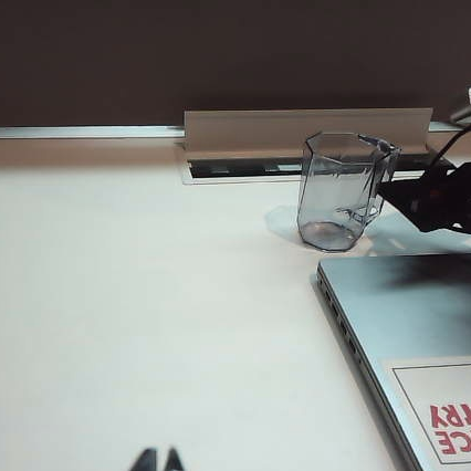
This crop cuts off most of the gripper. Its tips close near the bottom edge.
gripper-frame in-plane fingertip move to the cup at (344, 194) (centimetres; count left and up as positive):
[-13.3, -9.0]
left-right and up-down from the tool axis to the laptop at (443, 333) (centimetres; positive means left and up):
[-19.0, -15.8]
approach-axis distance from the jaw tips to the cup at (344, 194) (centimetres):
38.4
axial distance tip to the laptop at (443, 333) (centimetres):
25.7
